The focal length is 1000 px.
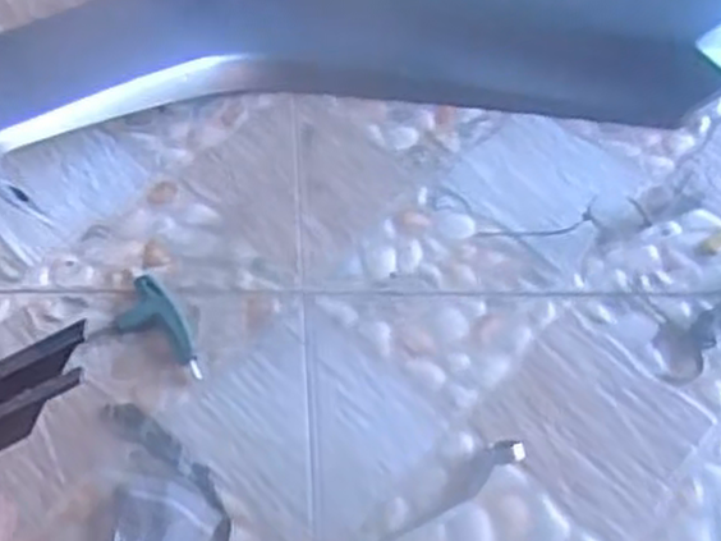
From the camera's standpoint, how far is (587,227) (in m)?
0.807

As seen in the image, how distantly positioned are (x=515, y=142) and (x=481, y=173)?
4.4 centimetres

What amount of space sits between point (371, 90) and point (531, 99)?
0.137 meters

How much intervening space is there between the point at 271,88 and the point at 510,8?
0.710 feet

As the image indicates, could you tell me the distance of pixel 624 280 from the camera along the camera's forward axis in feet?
2.603

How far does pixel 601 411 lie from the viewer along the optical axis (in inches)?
28.74

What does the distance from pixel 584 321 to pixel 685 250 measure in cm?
11.6

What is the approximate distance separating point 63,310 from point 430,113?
34.2 centimetres

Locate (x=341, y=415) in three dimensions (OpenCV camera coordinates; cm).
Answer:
(-1.4, 9.8, 70.8)

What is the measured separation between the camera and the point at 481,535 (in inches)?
26.53

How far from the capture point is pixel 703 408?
74.6 centimetres

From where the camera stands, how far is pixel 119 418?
0.685 meters

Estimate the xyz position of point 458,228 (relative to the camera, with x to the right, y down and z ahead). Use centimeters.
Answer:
(7.6, -3.5, 80.0)

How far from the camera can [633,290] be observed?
0.790 meters

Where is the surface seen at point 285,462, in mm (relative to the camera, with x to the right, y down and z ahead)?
(-51, 126, 683)

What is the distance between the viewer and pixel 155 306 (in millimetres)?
721

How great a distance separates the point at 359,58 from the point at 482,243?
0.190 metres

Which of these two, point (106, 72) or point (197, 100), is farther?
point (197, 100)

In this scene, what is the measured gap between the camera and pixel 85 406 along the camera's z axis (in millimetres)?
685
